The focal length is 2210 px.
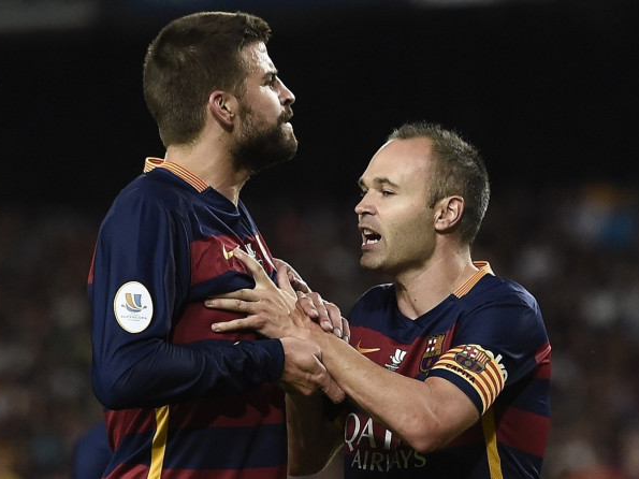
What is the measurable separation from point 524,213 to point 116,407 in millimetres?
18127

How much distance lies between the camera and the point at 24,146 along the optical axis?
30.4 m

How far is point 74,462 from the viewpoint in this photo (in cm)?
821

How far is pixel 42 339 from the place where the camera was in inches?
899

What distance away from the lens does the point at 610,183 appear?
82.5ft

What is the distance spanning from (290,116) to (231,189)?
0.40 meters

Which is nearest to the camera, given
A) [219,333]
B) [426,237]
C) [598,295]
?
[219,333]

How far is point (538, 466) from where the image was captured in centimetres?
763

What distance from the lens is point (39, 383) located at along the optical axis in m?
21.8

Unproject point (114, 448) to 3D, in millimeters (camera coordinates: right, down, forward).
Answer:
(-628, 640, 6785)

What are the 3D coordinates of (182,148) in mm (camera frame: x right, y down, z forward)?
(-429, -283, 6904)

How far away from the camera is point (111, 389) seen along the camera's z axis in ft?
19.6

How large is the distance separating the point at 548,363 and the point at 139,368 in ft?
7.04

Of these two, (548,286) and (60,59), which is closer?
(548,286)

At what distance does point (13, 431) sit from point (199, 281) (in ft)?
47.2

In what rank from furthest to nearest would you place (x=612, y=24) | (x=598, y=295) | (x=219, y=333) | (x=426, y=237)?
1. (x=612, y=24)
2. (x=598, y=295)
3. (x=426, y=237)
4. (x=219, y=333)

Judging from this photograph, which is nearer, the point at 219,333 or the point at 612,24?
the point at 219,333

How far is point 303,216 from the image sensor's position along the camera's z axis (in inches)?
1042

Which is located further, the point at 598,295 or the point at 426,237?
the point at 598,295

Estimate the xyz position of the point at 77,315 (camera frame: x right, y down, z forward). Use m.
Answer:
(-2.53, 0.79, 23.17)

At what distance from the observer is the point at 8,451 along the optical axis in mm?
19910

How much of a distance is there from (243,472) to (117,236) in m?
0.86

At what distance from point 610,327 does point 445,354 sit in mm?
13111
